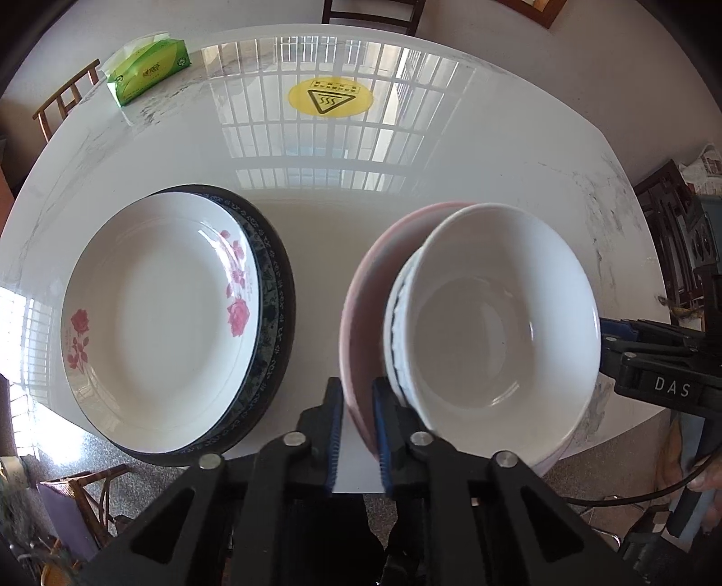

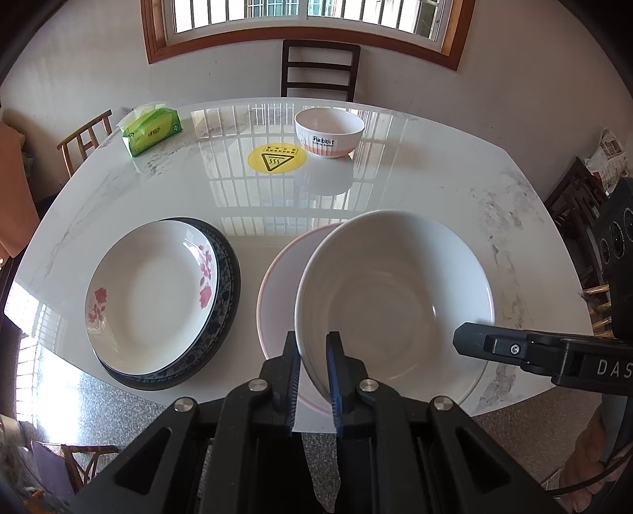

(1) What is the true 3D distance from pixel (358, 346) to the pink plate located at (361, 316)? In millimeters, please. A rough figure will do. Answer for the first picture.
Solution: 14 millimetres.
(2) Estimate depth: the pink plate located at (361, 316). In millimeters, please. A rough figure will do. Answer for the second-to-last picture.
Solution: 122 millimetres.
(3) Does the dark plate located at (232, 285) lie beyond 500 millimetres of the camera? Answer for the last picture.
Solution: No.
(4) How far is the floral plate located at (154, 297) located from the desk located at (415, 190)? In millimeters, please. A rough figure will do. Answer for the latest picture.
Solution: 385 millimetres.
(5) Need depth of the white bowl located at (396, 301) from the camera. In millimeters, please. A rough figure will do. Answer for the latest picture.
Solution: 151 millimetres.
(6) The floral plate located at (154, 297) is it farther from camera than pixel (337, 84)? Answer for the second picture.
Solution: No.
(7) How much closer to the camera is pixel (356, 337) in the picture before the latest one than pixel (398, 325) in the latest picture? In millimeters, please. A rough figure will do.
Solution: 29 millimetres.
